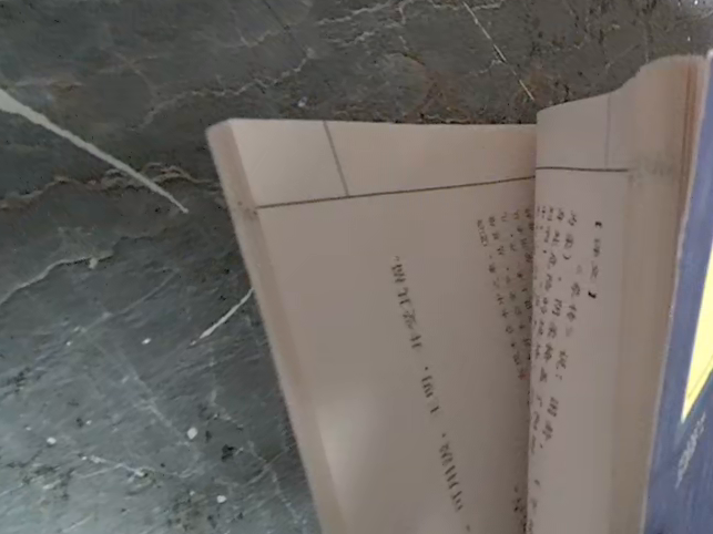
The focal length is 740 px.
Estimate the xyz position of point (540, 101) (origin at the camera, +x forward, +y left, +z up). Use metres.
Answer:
(0.199, -0.049, 0.042)

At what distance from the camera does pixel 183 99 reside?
16.3 centimetres

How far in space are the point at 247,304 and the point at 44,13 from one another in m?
0.060

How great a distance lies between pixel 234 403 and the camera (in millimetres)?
173

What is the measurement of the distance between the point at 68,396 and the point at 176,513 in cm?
3.0

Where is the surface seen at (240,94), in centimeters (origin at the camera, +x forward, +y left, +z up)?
(16.7, 2.1, 3.3)

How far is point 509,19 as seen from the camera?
193mm

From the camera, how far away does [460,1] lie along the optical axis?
186mm

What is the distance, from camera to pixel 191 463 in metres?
0.171

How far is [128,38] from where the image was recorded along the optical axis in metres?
0.158

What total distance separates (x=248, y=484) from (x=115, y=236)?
54 mm

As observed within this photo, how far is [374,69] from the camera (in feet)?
0.586

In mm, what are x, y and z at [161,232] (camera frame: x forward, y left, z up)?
(164, 33, 7)

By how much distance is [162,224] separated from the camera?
0.539ft

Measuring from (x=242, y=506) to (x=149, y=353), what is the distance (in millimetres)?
36

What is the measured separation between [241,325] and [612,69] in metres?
0.121

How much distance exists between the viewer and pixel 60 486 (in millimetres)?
162
